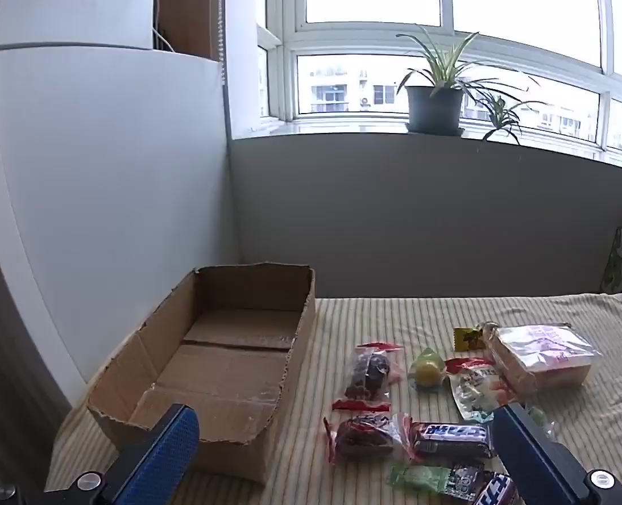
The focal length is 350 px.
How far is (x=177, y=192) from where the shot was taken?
0.58m

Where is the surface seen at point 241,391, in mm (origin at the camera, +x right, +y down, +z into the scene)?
(-71, 135, 322)

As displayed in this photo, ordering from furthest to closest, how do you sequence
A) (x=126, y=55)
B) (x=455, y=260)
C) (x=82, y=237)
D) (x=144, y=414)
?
(x=455, y=260) → (x=126, y=55) → (x=82, y=237) → (x=144, y=414)

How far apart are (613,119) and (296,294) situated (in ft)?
6.52

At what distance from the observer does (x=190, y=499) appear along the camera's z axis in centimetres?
21.2

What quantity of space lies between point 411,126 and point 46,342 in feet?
2.78

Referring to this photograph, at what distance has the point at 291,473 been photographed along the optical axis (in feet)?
0.77

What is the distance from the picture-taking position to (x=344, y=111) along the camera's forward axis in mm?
1510

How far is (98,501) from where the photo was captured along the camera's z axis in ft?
0.17

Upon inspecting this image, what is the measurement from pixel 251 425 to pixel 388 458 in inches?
4.85

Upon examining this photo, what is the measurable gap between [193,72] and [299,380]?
60.4cm

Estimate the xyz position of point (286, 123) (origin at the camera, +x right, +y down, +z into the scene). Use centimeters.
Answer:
(-11.3, -56.8, 146.2)

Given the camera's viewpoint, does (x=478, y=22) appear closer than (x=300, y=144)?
No

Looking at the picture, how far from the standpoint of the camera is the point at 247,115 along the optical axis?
92.6cm

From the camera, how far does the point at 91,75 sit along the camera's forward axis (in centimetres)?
32.3

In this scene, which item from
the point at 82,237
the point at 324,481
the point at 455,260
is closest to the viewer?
the point at 324,481

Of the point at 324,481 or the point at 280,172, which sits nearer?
the point at 324,481

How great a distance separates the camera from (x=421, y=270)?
0.90 metres

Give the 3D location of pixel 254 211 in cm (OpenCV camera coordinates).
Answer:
(-14.3, -10.7, 88.1)

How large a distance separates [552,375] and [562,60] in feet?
5.67

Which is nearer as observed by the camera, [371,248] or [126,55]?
[126,55]

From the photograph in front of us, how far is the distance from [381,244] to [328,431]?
66.2 centimetres

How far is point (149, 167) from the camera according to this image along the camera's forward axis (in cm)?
48.9
